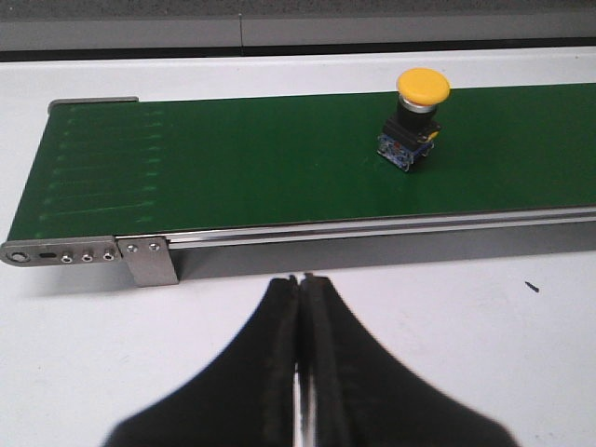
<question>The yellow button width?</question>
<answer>About 36mm.</answer>
